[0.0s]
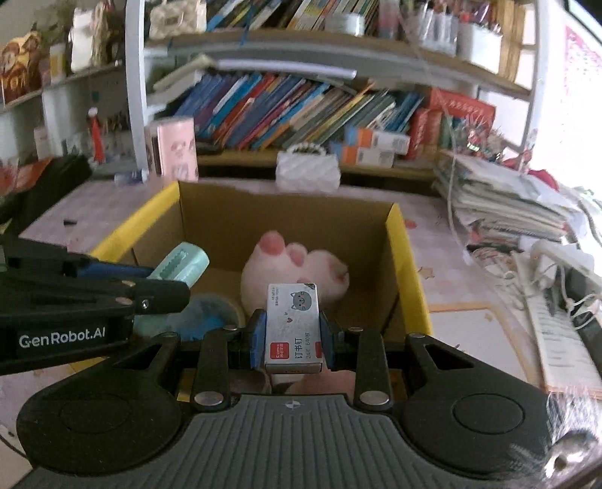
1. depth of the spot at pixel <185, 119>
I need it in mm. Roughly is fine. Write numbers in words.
Three hundred ninety millimetres
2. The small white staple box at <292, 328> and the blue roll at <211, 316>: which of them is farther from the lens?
The blue roll
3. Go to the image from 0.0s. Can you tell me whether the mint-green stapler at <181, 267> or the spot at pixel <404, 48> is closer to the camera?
The mint-green stapler at <181, 267>
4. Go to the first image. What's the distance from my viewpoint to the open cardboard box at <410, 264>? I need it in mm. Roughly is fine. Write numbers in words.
One hundred ninety millimetres
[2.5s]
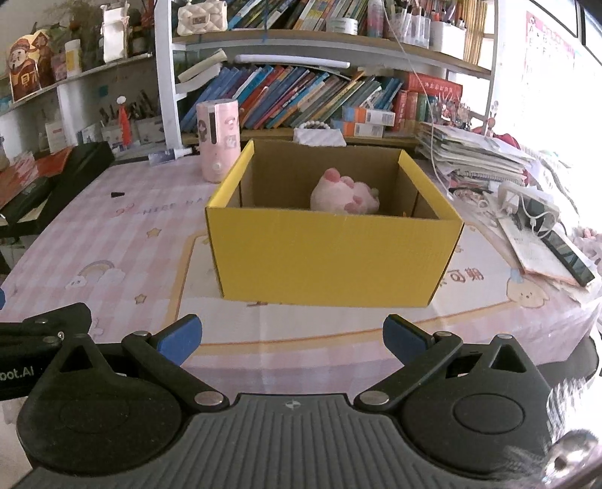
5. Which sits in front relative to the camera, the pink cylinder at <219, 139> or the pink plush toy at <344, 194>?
The pink plush toy
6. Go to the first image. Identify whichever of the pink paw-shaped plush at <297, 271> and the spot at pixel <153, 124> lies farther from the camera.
The spot at pixel <153, 124>
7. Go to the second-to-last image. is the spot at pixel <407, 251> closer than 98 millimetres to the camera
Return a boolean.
False
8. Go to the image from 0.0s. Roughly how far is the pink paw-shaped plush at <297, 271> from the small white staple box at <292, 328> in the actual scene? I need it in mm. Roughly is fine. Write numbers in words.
One hundred thirty-five millimetres
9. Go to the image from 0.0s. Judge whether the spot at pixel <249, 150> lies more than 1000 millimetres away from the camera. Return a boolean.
False
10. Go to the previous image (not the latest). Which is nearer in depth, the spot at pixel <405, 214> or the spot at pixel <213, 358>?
The spot at pixel <213, 358>
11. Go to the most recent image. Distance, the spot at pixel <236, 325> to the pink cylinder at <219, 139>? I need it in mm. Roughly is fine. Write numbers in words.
Three hundred seventy millimetres
